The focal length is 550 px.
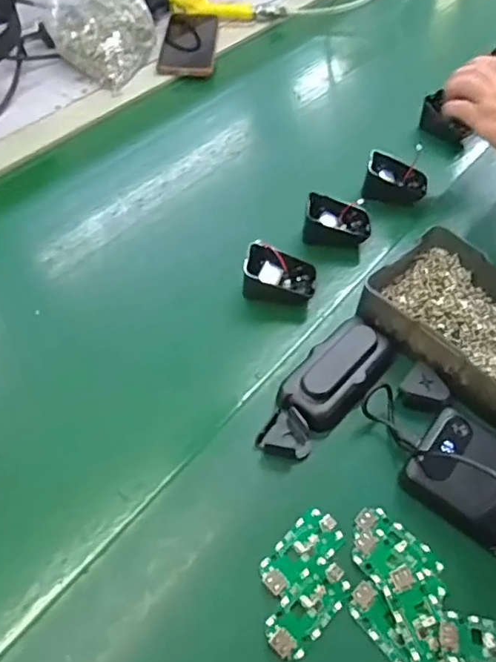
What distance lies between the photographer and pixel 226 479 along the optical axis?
401 millimetres

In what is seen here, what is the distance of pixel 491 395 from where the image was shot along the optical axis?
42.0 centimetres

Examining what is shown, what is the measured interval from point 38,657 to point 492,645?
0.277 metres

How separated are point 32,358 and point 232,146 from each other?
558 millimetres

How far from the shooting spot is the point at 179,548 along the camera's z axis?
1.216 feet

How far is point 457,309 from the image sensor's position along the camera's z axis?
49.5 centimetres

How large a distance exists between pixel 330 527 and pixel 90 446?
714 millimetres

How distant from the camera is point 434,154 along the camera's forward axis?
0.703 meters

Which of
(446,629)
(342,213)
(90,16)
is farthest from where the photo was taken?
(90,16)

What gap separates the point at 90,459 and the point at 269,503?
691mm

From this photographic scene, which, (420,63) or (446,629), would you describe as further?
(420,63)

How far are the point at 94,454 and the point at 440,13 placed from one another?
1330 millimetres

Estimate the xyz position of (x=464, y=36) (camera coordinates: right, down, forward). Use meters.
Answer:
(0.559, -0.760, 1.417)

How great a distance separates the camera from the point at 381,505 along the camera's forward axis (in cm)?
39.5

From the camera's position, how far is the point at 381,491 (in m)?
0.402

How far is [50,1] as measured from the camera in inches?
28.24

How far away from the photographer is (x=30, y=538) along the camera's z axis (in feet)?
3.040

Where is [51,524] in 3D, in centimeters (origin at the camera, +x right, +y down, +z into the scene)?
(-34.0, 33.5, 95.2)

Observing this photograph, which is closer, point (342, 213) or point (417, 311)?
point (417, 311)

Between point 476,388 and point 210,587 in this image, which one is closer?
point 210,587

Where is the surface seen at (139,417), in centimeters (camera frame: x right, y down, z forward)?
(-20.8, 16.6, 104.8)

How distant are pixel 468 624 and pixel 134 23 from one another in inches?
30.64

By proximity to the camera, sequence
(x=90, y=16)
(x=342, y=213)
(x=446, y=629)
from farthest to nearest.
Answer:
1. (x=90, y=16)
2. (x=342, y=213)
3. (x=446, y=629)
